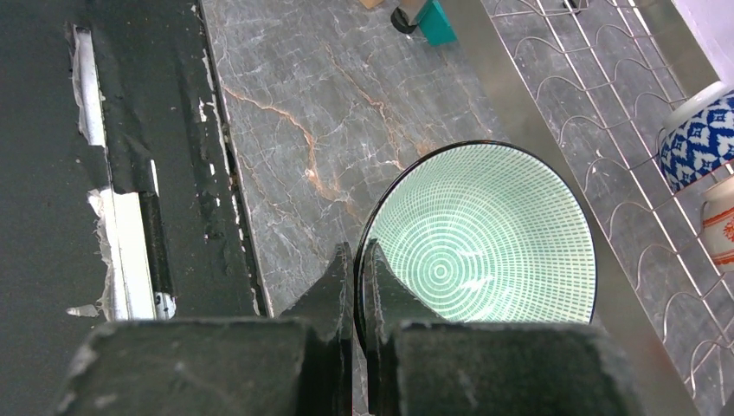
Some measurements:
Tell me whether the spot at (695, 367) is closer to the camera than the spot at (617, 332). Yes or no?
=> No.
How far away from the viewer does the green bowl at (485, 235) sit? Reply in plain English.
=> The picture puts the green bowl at (485, 235) at a depth of 17.7 cm.
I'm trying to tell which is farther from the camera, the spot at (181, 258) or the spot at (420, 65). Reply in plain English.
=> Comparing the spot at (181, 258) with the spot at (420, 65), the object at greater depth is the spot at (420, 65).
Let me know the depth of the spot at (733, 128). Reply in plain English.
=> Measured from the camera, the spot at (733, 128) is 27.1 cm away.
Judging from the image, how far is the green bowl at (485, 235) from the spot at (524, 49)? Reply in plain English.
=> The real-world distance between the green bowl at (485, 235) and the spot at (524, 49) is approximately 29.0 cm.
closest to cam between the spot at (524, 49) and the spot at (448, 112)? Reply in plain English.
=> Looking at the spot at (524, 49) and the spot at (448, 112), the camera sits closer to the spot at (448, 112).
